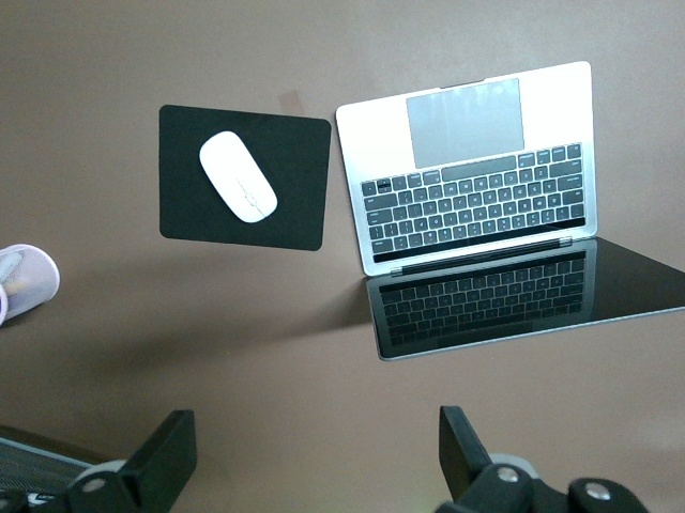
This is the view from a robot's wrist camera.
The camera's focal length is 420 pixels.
**Which one is farther, camera-wise: the spot at pixel (35, 281) or the spot at pixel (548, 309)?**
the spot at pixel (35, 281)

**Could you estimate how far the spot at pixel (155, 46) is from the camera?**
around 47.4 centimeters

**i need the depth for the spot at pixel (407, 326)**
around 39.3 centimeters

**Tell which is farther away: the spot at pixel (230, 345) or the spot at pixel (407, 21).**
the spot at pixel (230, 345)

**Estimate the distance between the camera and the spot at pixel (116, 109).**
around 49.0 centimeters

**Q: distance between the spot at pixel (35, 281) and the spot at pixel (407, 326)?**
around 45.4 centimeters

**Between the spot at pixel (407, 21) and the spot at pixel (548, 309), how far is it?**
around 35.1 centimeters

